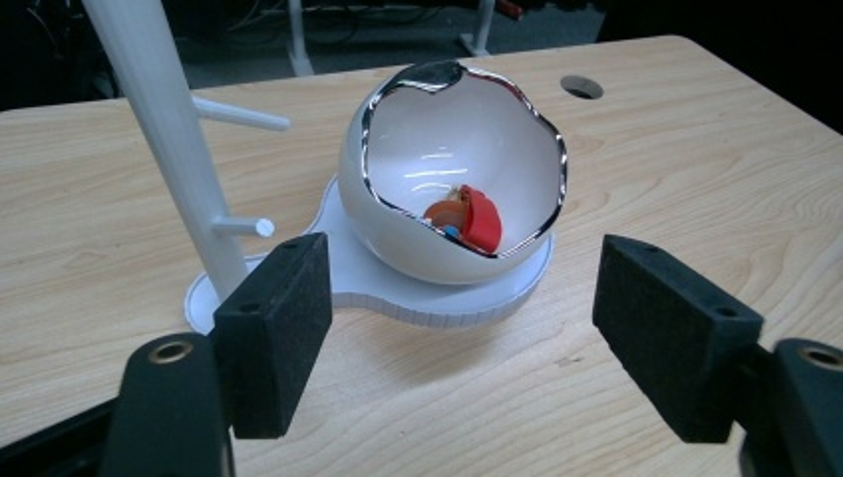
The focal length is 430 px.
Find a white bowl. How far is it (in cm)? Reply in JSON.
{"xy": [448, 130], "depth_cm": 29.3}
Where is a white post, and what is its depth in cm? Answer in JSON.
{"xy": [130, 20], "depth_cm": 13.2}
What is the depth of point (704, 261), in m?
0.334
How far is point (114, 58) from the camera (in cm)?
13.8
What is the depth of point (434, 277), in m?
0.236
